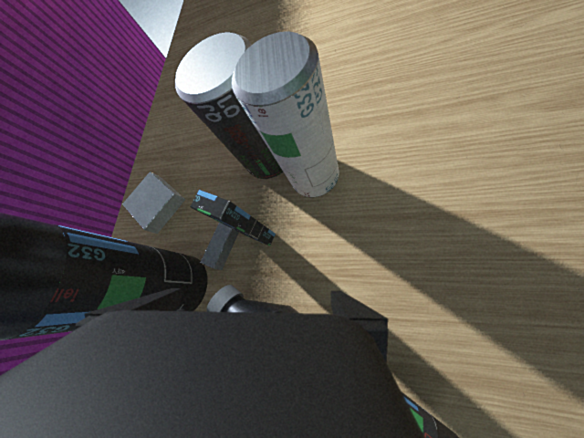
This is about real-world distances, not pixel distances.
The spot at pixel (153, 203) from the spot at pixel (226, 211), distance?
7 inches
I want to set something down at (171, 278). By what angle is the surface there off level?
90°
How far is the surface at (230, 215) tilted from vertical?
0°
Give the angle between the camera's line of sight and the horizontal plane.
65°
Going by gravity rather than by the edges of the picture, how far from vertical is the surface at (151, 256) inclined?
1°
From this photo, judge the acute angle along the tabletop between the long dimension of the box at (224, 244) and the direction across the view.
68°
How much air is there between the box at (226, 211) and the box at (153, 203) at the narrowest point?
4 inches
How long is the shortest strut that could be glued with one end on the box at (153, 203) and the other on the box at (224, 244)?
3 inches
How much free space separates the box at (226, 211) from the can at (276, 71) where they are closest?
2 inches
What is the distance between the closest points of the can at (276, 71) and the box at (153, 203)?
6 inches
